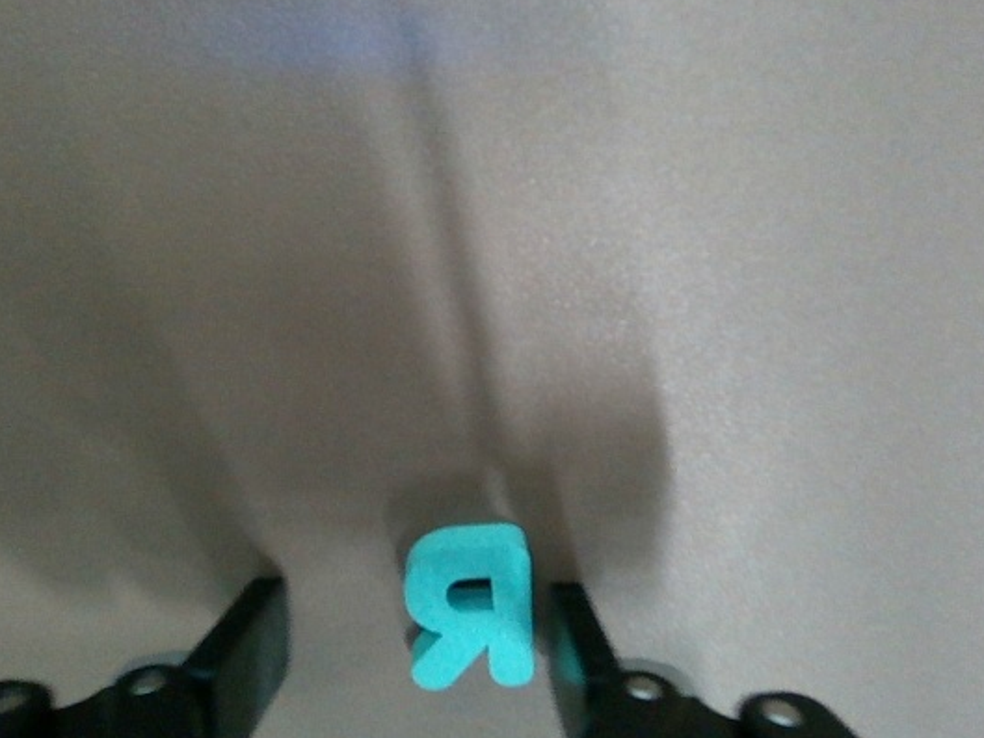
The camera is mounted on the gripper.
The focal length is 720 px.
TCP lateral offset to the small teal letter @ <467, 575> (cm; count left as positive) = -1
